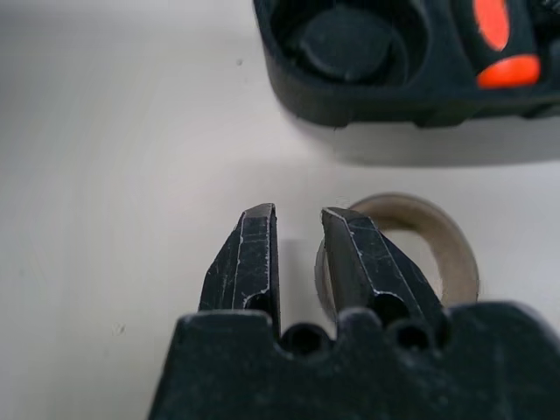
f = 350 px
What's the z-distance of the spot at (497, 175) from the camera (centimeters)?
13.8

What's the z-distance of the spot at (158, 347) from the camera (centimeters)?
11.6

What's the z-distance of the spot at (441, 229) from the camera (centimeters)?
12.6

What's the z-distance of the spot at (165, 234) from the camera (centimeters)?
12.8

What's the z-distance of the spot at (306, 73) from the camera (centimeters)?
13.4

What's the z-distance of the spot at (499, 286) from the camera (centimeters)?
12.4

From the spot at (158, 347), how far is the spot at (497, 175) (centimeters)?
14.5

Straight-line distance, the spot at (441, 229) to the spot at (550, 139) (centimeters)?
7.1

